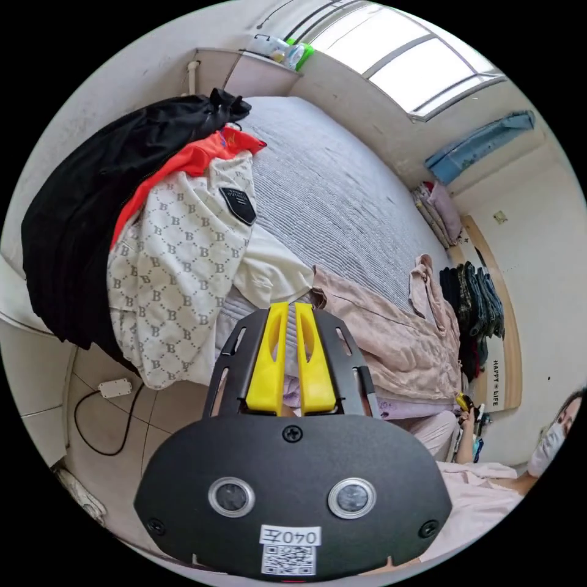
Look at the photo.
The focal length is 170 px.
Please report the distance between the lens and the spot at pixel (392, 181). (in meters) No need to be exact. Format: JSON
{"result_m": 1.13}
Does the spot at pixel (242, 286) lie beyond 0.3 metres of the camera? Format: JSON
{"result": false}
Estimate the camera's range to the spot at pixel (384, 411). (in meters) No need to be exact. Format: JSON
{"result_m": 0.34}
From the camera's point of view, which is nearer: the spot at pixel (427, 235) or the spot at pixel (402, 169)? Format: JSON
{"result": "spot at pixel (427, 235)"}
